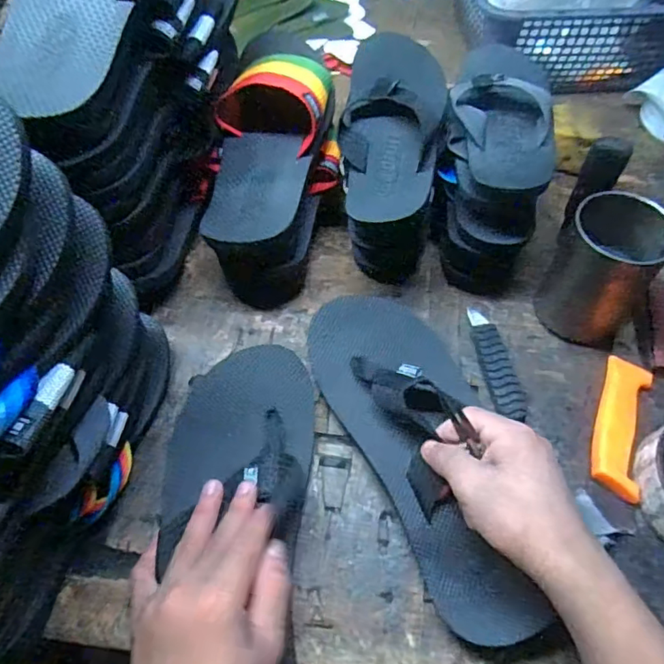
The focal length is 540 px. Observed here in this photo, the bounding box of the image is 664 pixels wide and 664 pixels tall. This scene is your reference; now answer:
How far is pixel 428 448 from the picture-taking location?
39.0 cm

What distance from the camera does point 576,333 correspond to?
0.483 metres

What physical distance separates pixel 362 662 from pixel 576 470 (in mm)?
217

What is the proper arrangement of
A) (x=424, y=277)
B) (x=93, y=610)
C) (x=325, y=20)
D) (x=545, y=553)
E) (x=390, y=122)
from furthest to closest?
1. (x=325, y=20)
2. (x=424, y=277)
3. (x=390, y=122)
4. (x=93, y=610)
5. (x=545, y=553)

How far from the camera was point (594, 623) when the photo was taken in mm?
289

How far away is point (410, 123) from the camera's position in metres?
0.455

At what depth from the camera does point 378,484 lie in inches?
16.76

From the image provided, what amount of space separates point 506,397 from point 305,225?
0.243 meters

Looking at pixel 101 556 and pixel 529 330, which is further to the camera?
pixel 529 330

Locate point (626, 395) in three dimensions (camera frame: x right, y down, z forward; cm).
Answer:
(24.5, 5.3, 44.9)

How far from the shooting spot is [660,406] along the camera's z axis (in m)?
0.466

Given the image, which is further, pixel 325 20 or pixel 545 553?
pixel 325 20

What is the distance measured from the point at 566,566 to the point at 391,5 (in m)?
0.800

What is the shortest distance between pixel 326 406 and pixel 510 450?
0.171 m

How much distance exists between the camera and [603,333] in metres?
0.479

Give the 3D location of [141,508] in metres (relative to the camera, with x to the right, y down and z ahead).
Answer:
(-0.151, 0.140, 0.428)

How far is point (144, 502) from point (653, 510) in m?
0.388

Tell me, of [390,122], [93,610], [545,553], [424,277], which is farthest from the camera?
[424,277]

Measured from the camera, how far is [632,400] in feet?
1.467

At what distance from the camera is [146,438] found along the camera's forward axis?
1.465 feet

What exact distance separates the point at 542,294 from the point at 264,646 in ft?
1.227

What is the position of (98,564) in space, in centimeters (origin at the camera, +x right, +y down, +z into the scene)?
(-17.2, 17.2, 39.8)

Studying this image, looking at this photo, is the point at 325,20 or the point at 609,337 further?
the point at 325,20
